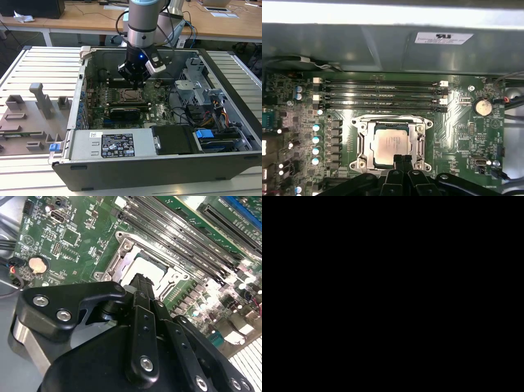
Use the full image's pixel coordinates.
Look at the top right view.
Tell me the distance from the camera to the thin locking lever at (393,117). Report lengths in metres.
I'd say 0.202 m.
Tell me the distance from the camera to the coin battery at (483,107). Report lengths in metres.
I'd say 0.199 m.
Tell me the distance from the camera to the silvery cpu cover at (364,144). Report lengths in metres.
I'd say 0.198 m.
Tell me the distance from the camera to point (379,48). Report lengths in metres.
I'd say 0.119 m.
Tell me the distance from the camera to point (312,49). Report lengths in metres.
I'd say 0.132 m.
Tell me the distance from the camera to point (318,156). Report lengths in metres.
I'd say 0.203 m.
